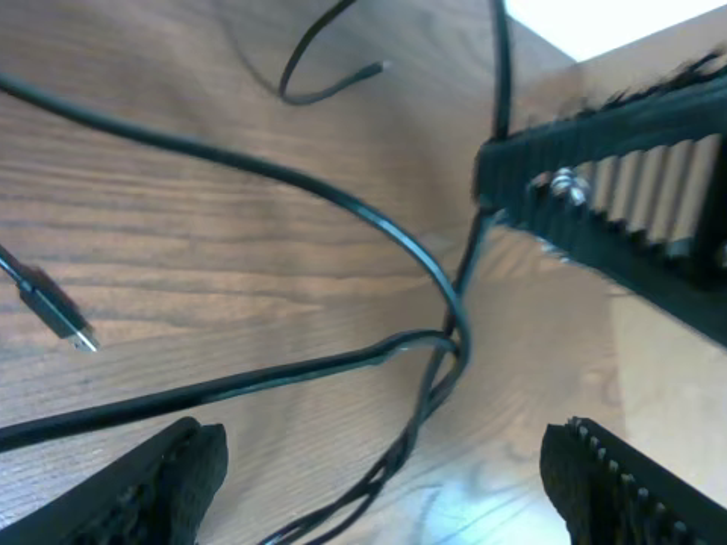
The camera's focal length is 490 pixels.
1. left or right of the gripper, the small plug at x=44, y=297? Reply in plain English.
Easy: left.
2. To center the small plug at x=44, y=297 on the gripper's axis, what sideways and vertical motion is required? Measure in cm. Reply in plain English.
Shift 16.4 centimetres to the left and 4.2 centimetres down.
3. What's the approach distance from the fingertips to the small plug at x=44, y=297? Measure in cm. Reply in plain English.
Looks like 13.5 centimetres.
